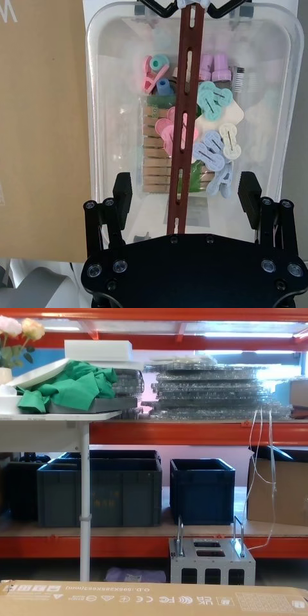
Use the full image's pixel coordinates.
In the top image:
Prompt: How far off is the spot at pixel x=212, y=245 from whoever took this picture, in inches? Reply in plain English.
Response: The camera is separated from the spot at pixel x=212, y=245 by 4.6 in.

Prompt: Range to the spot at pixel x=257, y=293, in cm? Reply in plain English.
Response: In camera coordinates, the spot at pixel x=257, y=293 has a depth of 9.6 cm.

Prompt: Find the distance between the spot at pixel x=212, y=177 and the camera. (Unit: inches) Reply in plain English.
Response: Along the camera's viewing axis, the spot at pixel x=212, y=177 is 14.8 in out.

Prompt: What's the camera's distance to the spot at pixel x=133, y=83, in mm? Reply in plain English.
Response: Measured from the camera, the spot at pixel x=133, y=83 is 382 mm away.

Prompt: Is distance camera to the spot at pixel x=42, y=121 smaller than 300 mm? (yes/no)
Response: no

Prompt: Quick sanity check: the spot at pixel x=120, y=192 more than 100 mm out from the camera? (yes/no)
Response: yes

